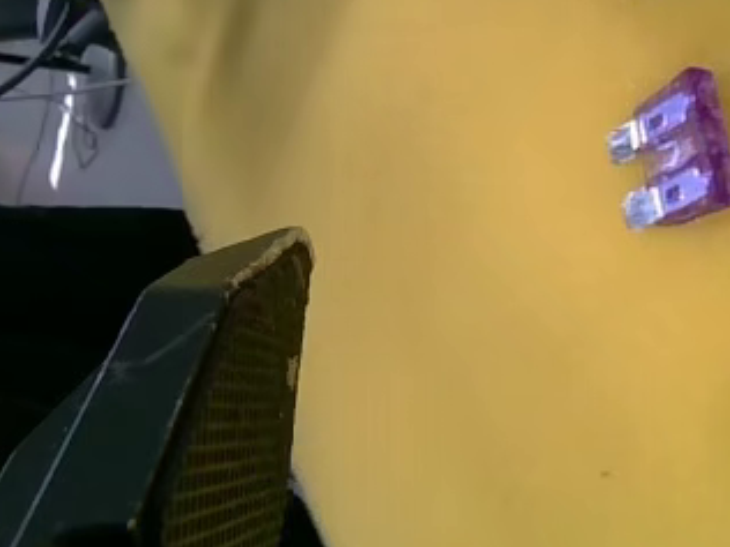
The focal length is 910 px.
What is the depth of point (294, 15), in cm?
23.3
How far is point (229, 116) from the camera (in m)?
0.261
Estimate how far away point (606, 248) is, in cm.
13.8
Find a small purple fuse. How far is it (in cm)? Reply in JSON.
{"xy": [675, 128], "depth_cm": 11.8}
